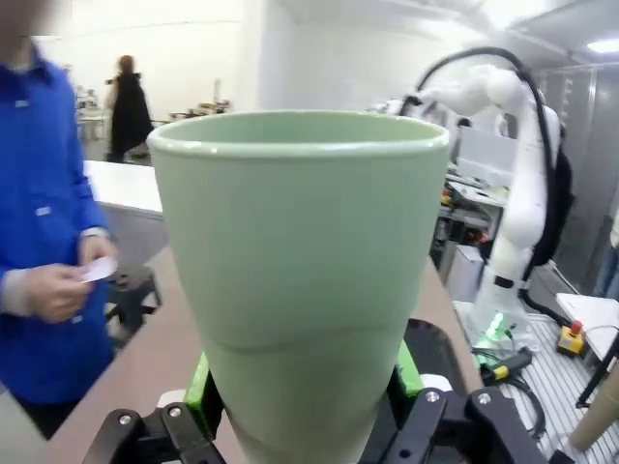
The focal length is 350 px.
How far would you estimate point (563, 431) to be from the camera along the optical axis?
1.817 ft

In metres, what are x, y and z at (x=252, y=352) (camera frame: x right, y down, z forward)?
(-0.013, 0.027, 0.077)

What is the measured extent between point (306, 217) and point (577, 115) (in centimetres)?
483.5

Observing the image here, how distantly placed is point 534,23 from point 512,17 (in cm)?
30.0

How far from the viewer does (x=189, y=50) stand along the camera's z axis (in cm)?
414.6

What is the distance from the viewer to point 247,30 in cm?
335.7

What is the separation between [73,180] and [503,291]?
3.467ft

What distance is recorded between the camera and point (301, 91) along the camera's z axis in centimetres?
483.7

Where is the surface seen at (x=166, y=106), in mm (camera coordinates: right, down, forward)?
(-2031, -1839, 4437)

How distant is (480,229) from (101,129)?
16.331 ft

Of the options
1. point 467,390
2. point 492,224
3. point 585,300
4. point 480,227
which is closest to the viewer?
point 467,390

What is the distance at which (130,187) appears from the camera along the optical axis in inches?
50.95

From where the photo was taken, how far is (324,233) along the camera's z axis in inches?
2.37

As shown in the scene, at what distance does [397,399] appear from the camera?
10.6 cm

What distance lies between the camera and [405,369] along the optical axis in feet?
0.357

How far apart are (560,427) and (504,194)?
1987 millimetres

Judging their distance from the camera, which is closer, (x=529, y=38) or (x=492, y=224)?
(x=492, y=224)

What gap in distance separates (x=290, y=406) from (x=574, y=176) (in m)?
4.653

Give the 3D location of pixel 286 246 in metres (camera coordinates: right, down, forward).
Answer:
(-0.004, 0.002, 0.061)

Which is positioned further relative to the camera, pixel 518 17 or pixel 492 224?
pixel 518 17

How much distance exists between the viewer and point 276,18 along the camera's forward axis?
3.653 m

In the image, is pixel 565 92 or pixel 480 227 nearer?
pixel 480 227

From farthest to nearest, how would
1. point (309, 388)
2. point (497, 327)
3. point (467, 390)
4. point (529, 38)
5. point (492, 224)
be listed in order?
1. point (529, 38)
2. point (492, 224)
3. point (497, 327)
4. point (467, 390)
5. point (309, 388)
